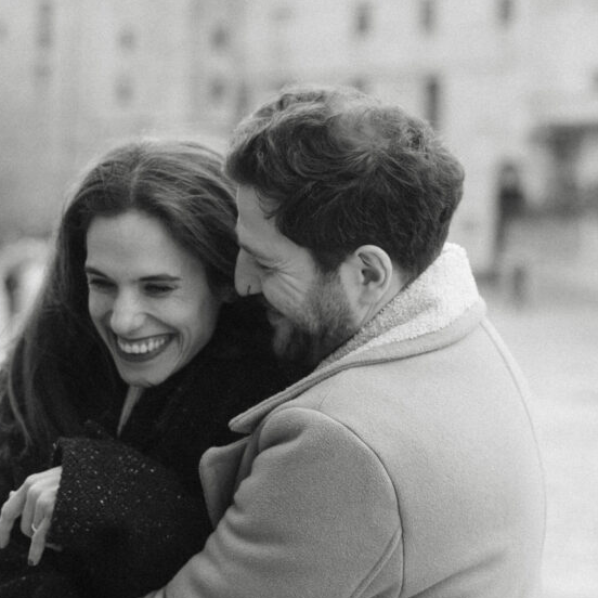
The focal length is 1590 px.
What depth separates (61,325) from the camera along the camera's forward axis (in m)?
3.13

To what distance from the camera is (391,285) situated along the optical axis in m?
2.55

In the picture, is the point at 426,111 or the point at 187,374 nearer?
the point at 187,374

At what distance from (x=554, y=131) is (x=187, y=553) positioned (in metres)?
47.7

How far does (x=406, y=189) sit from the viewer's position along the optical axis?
97.0 inches

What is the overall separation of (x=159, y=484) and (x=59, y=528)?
18 centimetres

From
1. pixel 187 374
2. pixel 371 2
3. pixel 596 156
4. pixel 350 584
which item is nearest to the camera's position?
pixel 350 584

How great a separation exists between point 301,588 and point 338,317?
44cm

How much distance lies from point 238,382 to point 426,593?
53cm

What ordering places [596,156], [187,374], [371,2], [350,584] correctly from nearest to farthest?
[350,584], [187,374], [596,156], [371,2]

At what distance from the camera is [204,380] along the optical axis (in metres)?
2.84

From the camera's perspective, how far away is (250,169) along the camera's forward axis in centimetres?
253

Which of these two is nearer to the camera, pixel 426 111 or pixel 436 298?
pixel 436 298

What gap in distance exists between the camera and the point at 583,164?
48.4m

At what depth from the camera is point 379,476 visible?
2.38 metres

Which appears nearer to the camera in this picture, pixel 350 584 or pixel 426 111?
pixel 350 584

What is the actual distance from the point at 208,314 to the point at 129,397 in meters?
0.25

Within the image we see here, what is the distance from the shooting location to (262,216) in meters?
2.55

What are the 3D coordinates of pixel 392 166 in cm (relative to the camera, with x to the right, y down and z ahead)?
(14, -20, 245)

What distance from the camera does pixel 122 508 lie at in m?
2.60

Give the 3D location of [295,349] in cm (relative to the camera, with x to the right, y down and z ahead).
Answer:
(-1, 8, 265)

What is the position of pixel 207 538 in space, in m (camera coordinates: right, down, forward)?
(-0.15, 0.40, 2.63)

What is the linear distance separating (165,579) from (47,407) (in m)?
0.56
